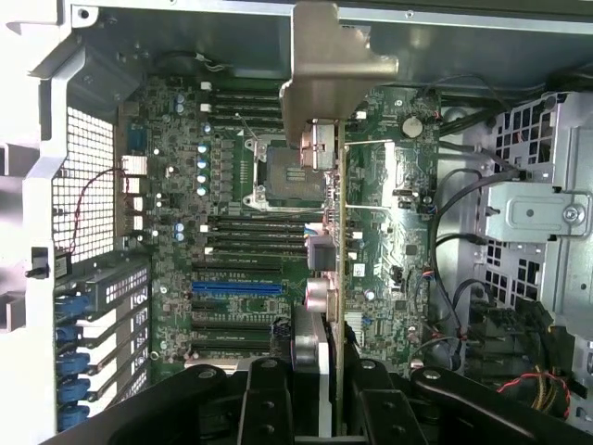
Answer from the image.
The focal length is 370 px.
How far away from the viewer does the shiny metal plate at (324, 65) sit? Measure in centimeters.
About 8.6 centimeters
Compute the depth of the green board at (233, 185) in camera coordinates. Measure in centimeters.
About 36.2 centimeters
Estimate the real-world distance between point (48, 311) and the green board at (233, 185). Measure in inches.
About 7.6 inches
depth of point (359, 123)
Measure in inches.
About 14.1 inches
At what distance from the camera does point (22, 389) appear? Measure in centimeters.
About 39.3 centimeters
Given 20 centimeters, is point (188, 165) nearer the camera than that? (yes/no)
No
